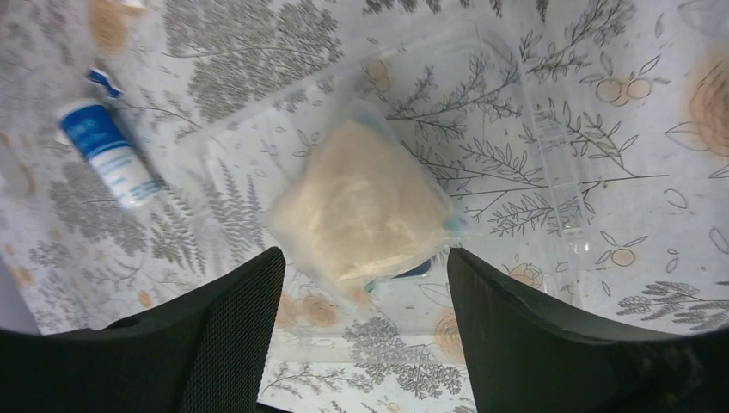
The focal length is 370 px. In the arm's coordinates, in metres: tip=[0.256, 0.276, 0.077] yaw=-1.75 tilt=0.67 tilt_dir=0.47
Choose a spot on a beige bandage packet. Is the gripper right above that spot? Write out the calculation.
Beige bandage packet: pixel (360, 219)
Spot straight below the gripper: (398, 226)
Gap right in the picture ≈ -0.018 m
Gap up in the picture ≈ 0.001 m
Picture right, in the arm's axes = (cos(yaw), sin(yaw)) = (cos(-1.75), sin(-1.75)) = (-0.178, -0.984)
Picture up, in the arm's axes = (-sin(yaw), cos(yaw)) = (0.984, -0.178)
Move = gap right * picture right + gap up * picture up = -0.018 * (-0.178, -0.984) + 0.001 * (0.984, -0.178) = (0.004, 0.018) m
New position = tip + move = (0.256, 0.276) + (0.004, 0.018) = (0.260, 0.294) m
Length of the move = sqrt(0.004^2 + 0.018^2) = 0.018 m
Lined up (within 0.02 m)? 0.018 < 0.02, so yes
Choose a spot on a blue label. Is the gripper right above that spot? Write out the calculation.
Blue label: pixel (92, 131)
Spot straight below the gripper: (398, 226)
Gap right in the picture ≈ -0.235 m
Gap up in the picture ≈ 0.032 m
Picture right, in the arm's axes = (cos(yaw), sin(yaw)) = (cos(-1.75), sin(-1.75)) = (-0.178, -0.984)
Picture up, in the arm's axes = (-sin(yaw), cos(yaw)) = (0.984, -0.178)
Move = gap right * picture right + gap up * picture up = -0.235 * (-0.178, -0.984) + 0.032 * (0.984, -0.178) = (0.073, 0.226) m
New position = tip + move = (0.256, 0.276) + (0.073, 0.226) = (0.329, 0.502) m
Length of the move = sqrt(0.073^2 + 0.226^2) = 0.237 m
Lined up (within 0.02 m)? 0.237 >= 0.02, so no
